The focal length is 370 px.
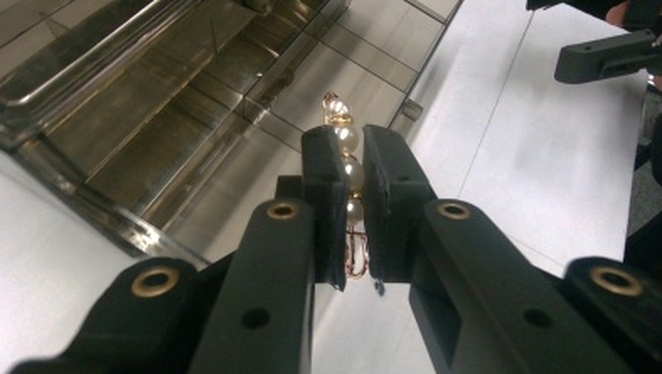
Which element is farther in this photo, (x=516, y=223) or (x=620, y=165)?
(x=620, y=165)

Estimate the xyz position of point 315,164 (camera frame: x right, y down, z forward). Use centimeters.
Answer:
(-0.4, -0.6, 9.5)

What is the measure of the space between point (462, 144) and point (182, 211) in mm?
180

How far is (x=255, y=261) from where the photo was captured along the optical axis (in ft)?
0.21

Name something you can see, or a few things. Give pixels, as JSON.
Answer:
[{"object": "pearl clip", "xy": [349, 170]}]

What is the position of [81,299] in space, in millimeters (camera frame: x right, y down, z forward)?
(-118, 53, 168)

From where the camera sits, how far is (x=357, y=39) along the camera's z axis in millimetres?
272

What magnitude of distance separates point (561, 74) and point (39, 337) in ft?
0.97

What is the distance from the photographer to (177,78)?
139mm

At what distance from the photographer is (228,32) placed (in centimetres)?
15.5

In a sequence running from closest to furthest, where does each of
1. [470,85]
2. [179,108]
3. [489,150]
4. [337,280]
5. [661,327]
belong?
[661,327]
[337,280]
[179,108]
[489,150]
[470,85]

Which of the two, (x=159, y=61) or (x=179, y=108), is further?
(x=179, y=108)

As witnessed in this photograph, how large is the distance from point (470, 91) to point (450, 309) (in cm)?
23.0

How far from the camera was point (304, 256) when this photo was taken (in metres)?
0.07

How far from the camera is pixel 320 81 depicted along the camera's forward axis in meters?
0.25

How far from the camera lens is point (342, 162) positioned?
0.326 ft

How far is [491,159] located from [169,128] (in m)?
0.20

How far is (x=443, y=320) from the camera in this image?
7.5 centimetres
